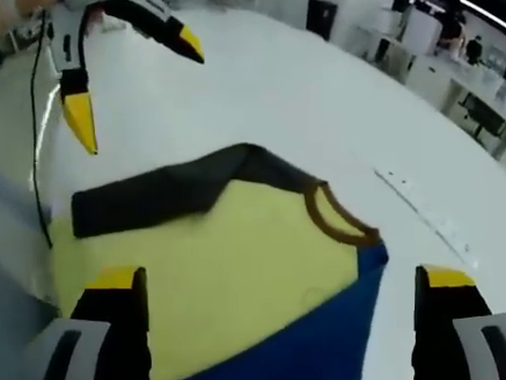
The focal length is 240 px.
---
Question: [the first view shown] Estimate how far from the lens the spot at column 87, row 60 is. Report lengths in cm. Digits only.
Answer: 67.3

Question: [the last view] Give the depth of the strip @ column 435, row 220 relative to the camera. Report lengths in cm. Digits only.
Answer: 37.2

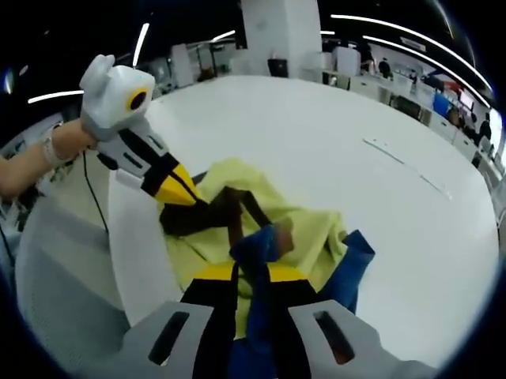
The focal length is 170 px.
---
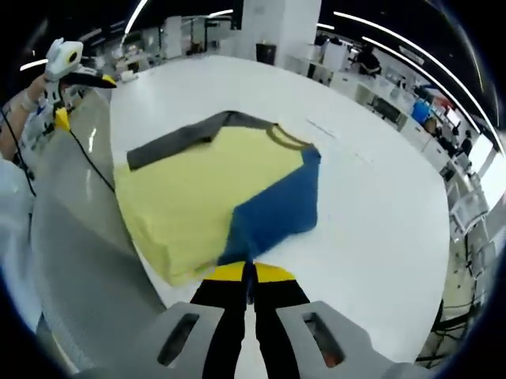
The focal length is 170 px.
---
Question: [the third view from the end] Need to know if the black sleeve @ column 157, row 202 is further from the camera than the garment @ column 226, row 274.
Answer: yep

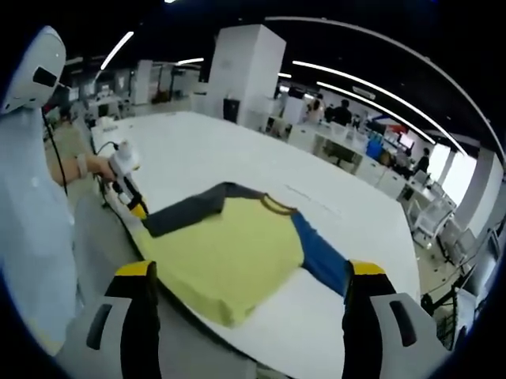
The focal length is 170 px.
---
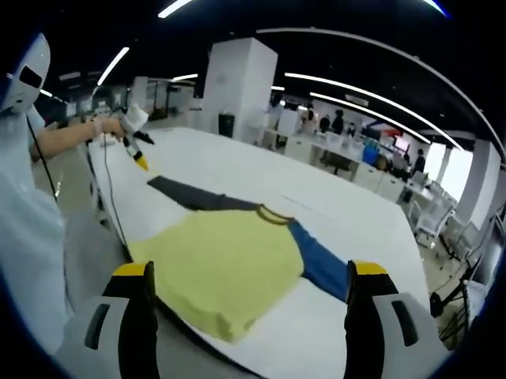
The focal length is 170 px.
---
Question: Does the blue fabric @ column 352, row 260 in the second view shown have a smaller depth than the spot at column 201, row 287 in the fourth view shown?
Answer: yep

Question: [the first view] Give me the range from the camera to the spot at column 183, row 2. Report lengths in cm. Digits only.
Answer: 485.0

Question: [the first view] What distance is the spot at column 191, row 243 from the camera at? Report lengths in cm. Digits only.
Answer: 31.0

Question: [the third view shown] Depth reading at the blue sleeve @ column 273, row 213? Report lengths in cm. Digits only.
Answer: 26.6

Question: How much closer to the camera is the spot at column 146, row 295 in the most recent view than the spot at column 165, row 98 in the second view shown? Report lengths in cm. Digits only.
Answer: 110.7

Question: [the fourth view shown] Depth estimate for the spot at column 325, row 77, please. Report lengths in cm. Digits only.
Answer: 476.9

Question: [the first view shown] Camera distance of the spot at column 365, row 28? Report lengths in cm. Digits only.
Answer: 197.6

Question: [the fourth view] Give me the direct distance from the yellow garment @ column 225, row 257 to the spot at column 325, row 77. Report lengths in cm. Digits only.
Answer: 684.2

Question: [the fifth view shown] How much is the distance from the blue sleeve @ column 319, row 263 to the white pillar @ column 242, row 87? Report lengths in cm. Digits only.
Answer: 299.4

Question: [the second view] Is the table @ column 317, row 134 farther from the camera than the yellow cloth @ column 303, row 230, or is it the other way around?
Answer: table

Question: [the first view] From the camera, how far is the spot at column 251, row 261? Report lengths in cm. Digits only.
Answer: 30.4

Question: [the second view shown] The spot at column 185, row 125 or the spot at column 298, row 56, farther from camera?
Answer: spot at column 298, row 56

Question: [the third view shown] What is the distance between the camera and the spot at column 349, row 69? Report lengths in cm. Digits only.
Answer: 180.1

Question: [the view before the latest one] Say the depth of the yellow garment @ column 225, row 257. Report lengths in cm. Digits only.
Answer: 35.6

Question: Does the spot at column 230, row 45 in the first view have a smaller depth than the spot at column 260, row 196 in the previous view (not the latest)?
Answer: nope

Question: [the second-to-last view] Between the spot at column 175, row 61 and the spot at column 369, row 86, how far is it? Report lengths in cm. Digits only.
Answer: 714.2

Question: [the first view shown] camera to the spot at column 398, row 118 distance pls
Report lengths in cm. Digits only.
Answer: 61.7

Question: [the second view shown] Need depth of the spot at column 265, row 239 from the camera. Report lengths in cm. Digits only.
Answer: 12.5

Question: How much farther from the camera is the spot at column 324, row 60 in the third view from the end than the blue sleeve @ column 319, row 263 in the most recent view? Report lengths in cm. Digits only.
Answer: 128.5

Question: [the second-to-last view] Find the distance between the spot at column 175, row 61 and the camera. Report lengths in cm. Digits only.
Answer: 450.3

